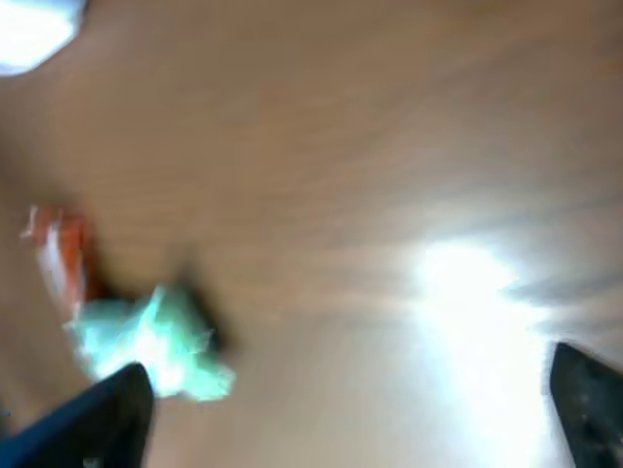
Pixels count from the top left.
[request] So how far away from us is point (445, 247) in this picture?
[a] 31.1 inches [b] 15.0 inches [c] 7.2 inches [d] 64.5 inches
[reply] c
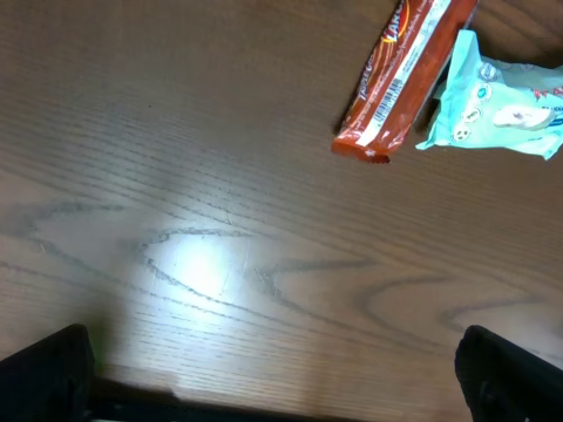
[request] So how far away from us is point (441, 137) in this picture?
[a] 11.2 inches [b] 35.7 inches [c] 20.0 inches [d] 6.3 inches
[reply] a
